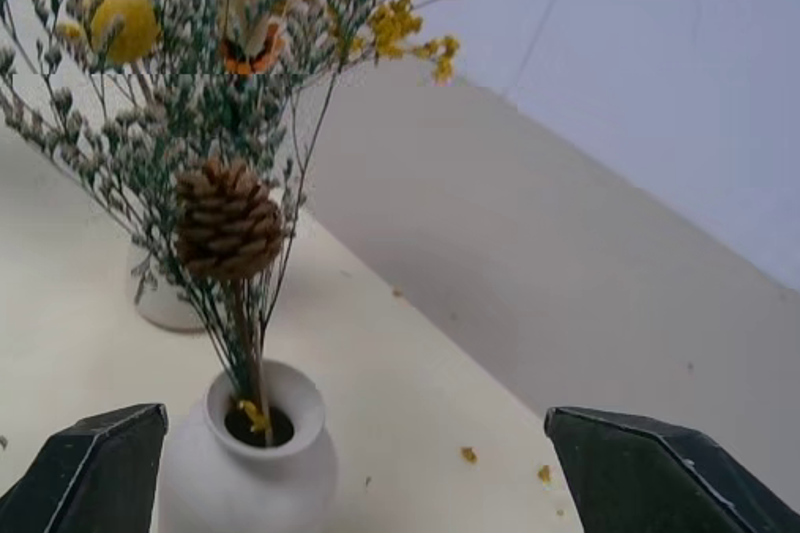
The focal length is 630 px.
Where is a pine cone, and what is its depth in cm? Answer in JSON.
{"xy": [229, 215], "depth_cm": 18.3}
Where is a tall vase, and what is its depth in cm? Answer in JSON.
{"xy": [243, 510], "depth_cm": 23.1}
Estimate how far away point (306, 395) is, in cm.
24.1
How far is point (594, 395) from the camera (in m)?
0.466
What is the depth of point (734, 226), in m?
0.619
